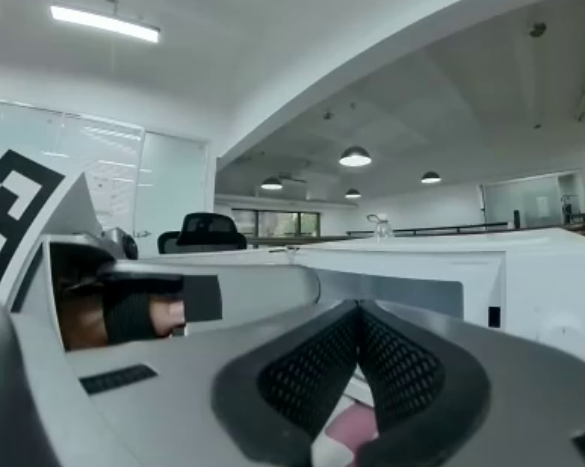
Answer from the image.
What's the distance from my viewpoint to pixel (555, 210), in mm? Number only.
2565
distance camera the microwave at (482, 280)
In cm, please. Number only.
17.1
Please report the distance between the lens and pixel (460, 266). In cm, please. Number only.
18.9
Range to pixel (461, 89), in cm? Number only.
219.9
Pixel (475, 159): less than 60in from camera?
Nope.
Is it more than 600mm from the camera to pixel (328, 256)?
Nope.
